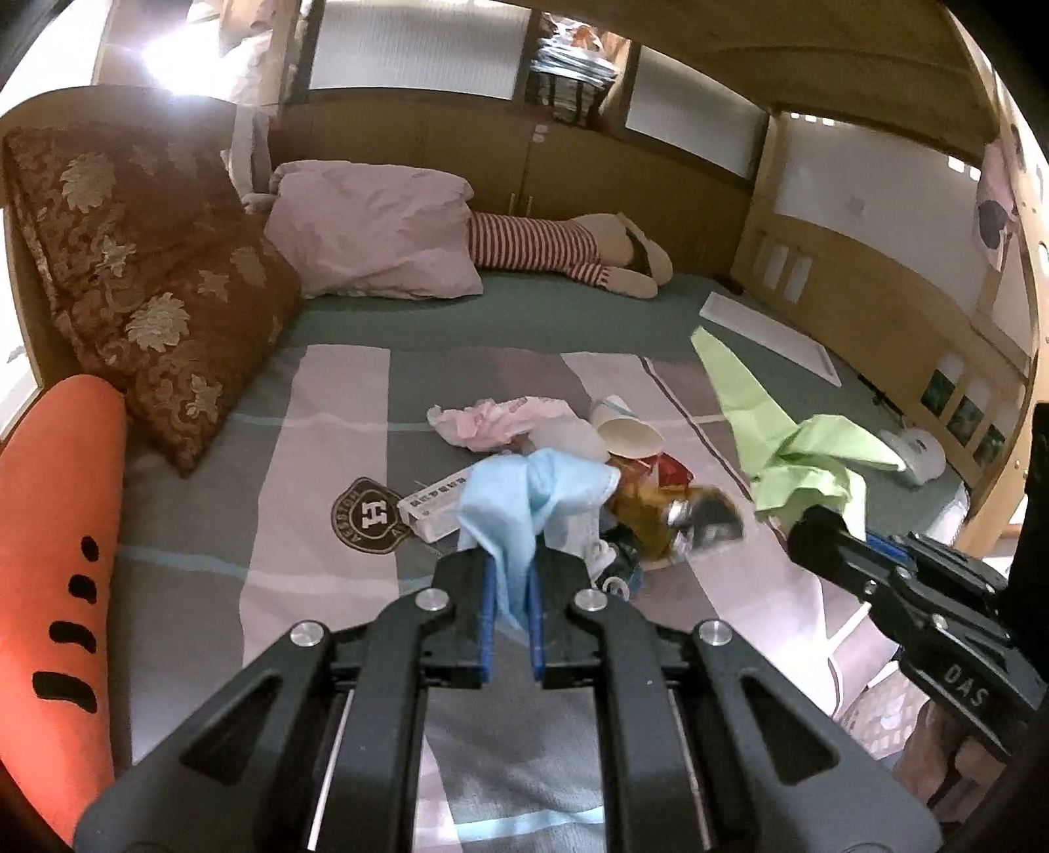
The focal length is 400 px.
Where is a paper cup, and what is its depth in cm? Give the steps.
Location: (631, 439)
Endpoints: (594, 407), (650, 456)
Size in the image = sqrt((650 - 594)^2 + (456 - 407)^2) = 74 px
Actual size: about 8.4 cm
Depth = focal length * actual size / size in the image = 400 * 8.4 / 74 = 45.4 cm
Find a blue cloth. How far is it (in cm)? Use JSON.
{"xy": [511, 496], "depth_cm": 9.9}
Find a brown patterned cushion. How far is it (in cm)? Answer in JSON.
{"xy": [172, 297], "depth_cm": 30.8}
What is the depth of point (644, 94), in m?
1.077
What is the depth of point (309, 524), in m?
0.317
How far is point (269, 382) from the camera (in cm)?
46.5
